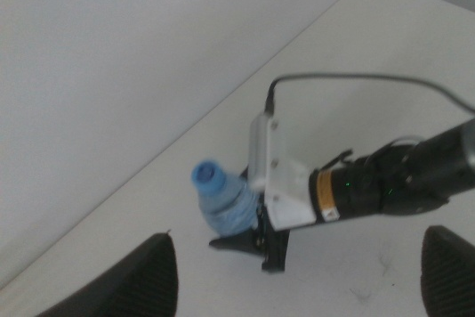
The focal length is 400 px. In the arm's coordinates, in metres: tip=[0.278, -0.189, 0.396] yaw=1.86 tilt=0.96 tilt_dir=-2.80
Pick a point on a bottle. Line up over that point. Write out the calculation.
Bottle: at (228, 199)
Where the gripper would land: below the picture
Gap right in the picture: about -0.084 m
Gap up in the picture: about 0.156 m
Picture right, in the arm's axes = (cos(yaw), sin(yaw)) = (cos(1.86), sin(1.86)) = (-0.285, 0.958)
Picture up, in the arm's axes = (-sin(yaw), cos(yaw)) = (-0.958, -0.285)
Move = gap right * picture right + gap up * picture up = -0.084 * (-0.285, 0.958) + 0.156 * (-0.958, -0.285) = (-0.126, -0.125) m
Target = tip + move = (0.278, -0.189) + (-0.126, -0.125) = (0.152, -0.314) m
Distance to move = sqrt((-0.126)^2 + (-0.125)^2) = 0.177 m
Lined up before the move (within 0.02 m)? 0.177 >= 0.02, so no
